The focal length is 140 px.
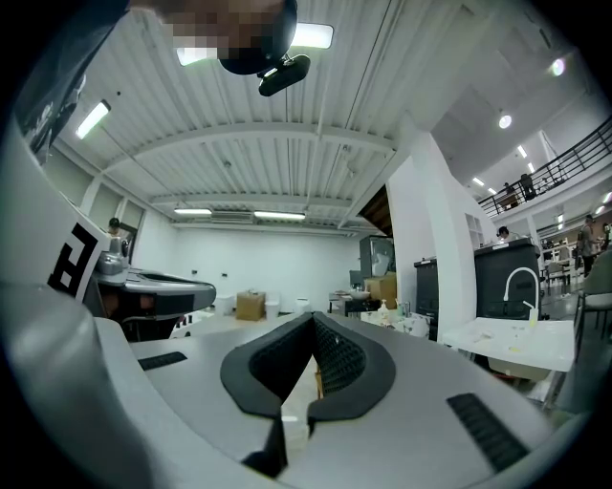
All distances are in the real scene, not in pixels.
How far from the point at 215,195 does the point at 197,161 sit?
104.3 cm

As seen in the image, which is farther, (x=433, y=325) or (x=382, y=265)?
(x=382, y=265)

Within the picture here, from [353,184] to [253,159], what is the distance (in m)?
1.833

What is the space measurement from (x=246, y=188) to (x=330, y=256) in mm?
2990

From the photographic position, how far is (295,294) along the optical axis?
13.268 feet

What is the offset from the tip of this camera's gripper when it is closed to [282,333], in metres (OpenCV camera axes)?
(-0.011, 0.001, -0.030)

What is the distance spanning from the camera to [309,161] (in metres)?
2.099

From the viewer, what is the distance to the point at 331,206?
10.267 feet

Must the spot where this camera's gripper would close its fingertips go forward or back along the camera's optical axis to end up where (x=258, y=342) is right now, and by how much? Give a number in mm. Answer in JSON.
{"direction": "back", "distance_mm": 40}

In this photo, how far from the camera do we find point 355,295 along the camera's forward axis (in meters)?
1.854

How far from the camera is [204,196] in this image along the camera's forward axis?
2.856m

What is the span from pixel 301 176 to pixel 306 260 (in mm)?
2535

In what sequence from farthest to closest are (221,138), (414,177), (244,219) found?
1. (244,219)
2. (414,177)
3. (221,138)

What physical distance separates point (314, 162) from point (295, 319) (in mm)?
2100

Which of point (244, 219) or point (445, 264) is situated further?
point (244, 219)

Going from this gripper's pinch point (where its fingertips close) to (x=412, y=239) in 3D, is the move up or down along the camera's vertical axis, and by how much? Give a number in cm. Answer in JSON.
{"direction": "up", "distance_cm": 11.7}

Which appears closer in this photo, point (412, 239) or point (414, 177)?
point (412, 239)

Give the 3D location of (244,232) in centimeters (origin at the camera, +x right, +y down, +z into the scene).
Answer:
(-218.7, -35.7, 430.3)

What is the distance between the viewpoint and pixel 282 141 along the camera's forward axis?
1729 mm

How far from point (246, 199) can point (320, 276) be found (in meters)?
2.914

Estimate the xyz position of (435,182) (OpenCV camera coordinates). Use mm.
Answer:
(1019, -510, 938)

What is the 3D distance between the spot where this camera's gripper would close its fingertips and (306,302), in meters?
4.002

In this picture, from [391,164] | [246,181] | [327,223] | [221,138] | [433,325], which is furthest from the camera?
[327,223]

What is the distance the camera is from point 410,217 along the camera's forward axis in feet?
6.182

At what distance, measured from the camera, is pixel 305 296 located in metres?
4.063

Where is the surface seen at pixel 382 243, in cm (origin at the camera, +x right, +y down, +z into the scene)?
(137.4, -1.5, 269.3)

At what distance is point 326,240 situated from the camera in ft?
14.901
